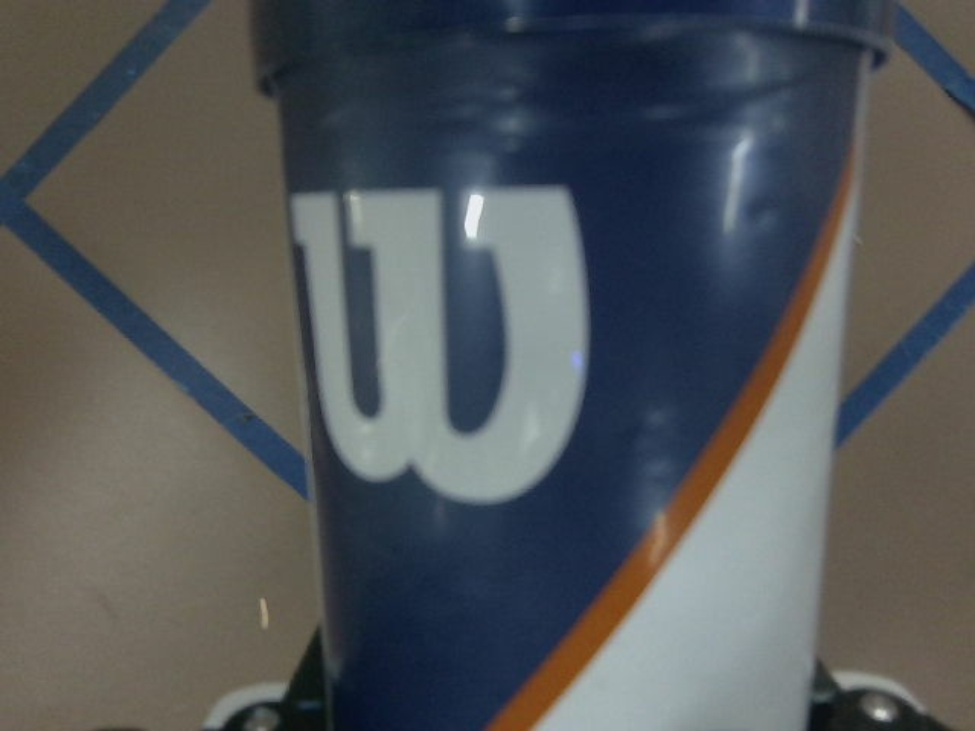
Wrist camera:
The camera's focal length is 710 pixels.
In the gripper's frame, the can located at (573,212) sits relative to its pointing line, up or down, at 0.083 metres up.
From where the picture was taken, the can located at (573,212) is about 0.078 metres away.
